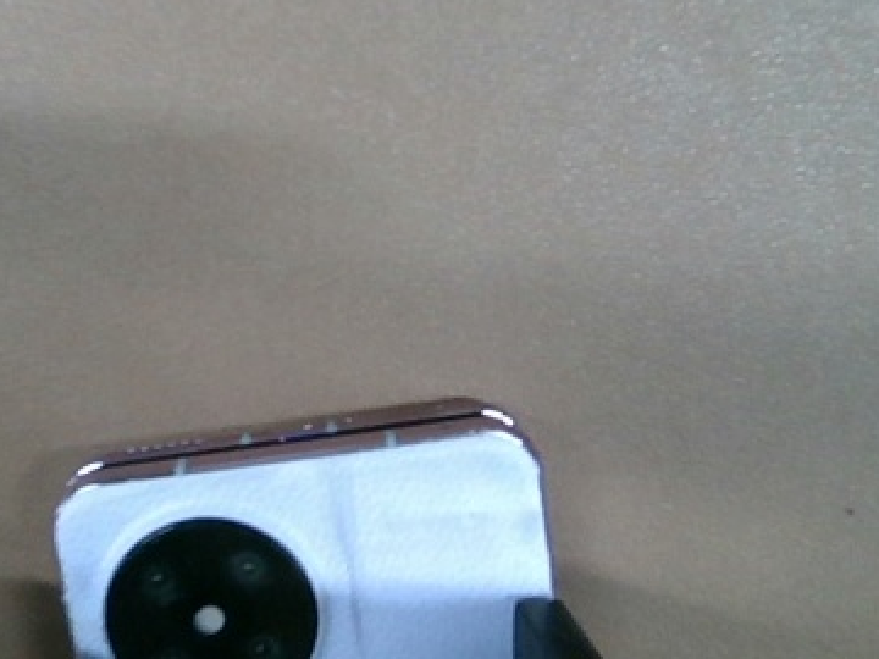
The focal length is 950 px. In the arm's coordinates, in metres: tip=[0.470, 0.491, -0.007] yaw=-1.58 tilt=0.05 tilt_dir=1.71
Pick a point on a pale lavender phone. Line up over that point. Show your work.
Pale lavender phone: pixel (323, 538)
Going straight down, the gripper lands at: (241, 616)
Gap right in the picture ≈ 0.015 m
Gap up in the picture ≈ 0.022 m
Picture right, in the arm's axes = (cos(yaw), sin(yaw)) = (cos(-1.58), sin(-1.58)) = (-0.009, -1.000)
Picture up, in the arm's axes = (-sin(yaw), cos(yaw)) = (1.000, -0.009)
Move = gap right × picture right + gap up × picture up = 0.015 × (-0.009, -1.000) + 0.022 × (1.000, -0.009) = (0.022, -0.015) m
Goal = tip + move = (0.470, 0.491) + (0.022, -0.015) = (0.492, 0.476) m
Length of the move = √(0.022² + (-0.015)²) = 0.027 m
Lined up to begin with (within 0.02 m)? 0.027 ≥ 0.02, so no
